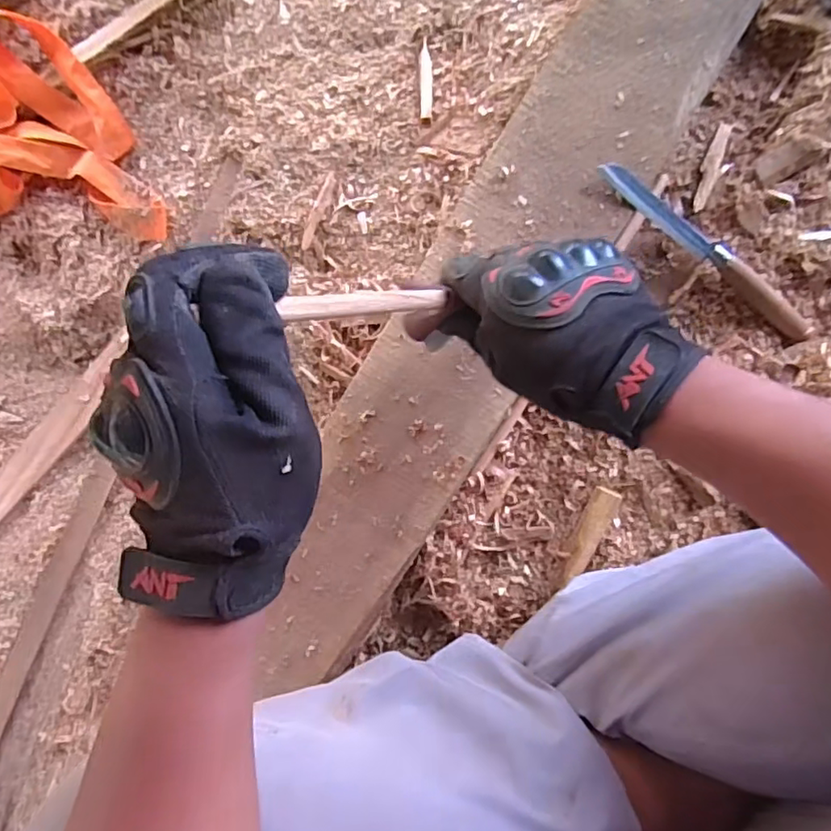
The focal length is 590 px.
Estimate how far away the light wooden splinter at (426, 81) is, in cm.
54.3
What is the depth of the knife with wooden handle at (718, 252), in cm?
46.0
